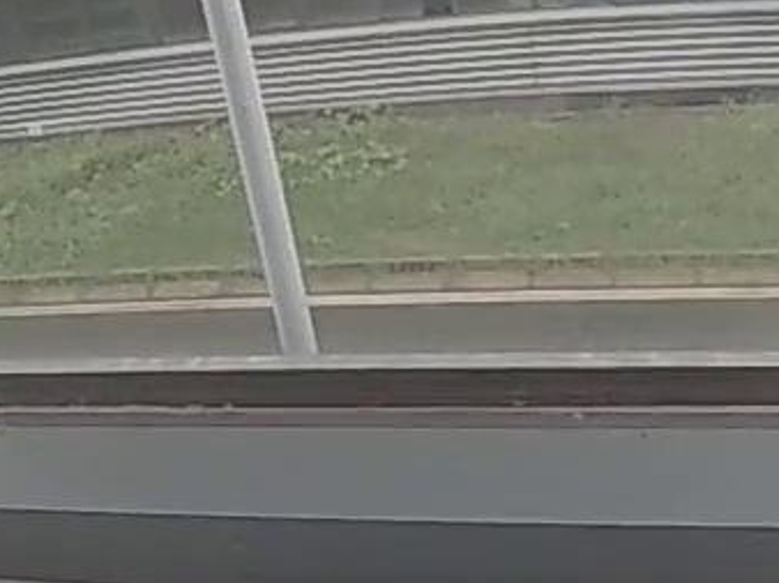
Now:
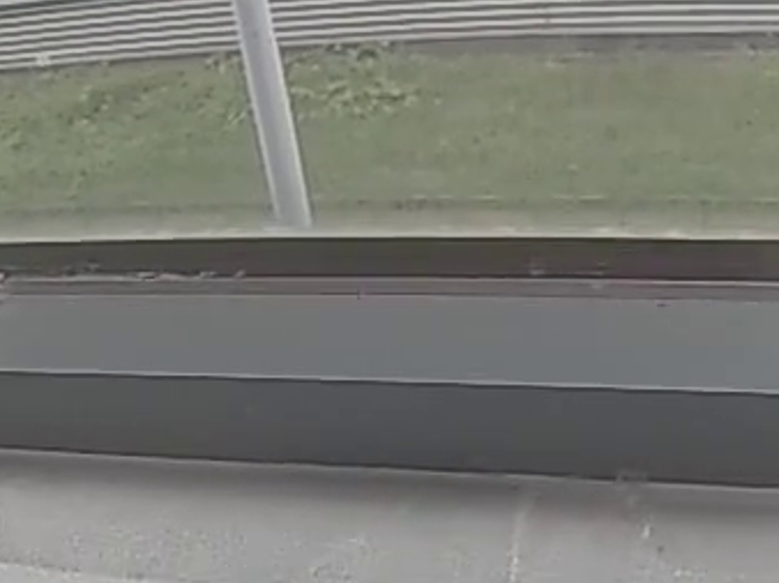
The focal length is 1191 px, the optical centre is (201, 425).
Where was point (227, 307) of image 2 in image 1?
[214, 440]
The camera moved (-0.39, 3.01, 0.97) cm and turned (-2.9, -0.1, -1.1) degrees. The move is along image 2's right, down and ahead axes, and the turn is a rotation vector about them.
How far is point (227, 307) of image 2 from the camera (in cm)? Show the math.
Match in image 1: (214, 440)
Lens distortion: small
Without the rotation = (214, 440) rotated by (2.9, 0.1, 1.1) degrees = (216, 380)
Shift in y = 380 - 307 = 73 px
Pixels from centre = 380 - 425 = -45 px
Depth = (focal length * move down - pixels from centre * move ahead) / shift = (1191 * 3.01 - (-45) * 0.97) / 73 = (3584.91 - (-43.65)) / 73 = 3628.56 / 73 = 49.7 cm
